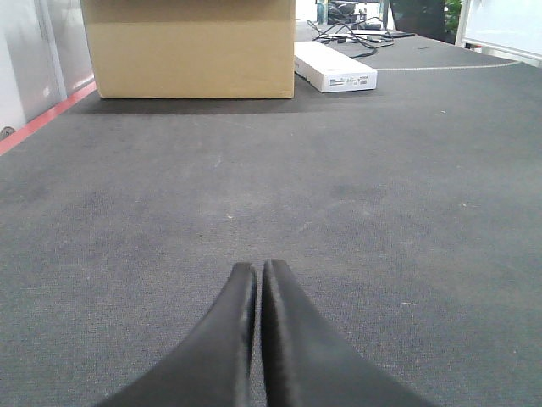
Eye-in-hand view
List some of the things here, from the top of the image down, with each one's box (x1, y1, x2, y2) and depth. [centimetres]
cardboard box: [81, 0, 295, 98], 92.7 cm
white box: [295, 42, 378, 92], 103.7 cm

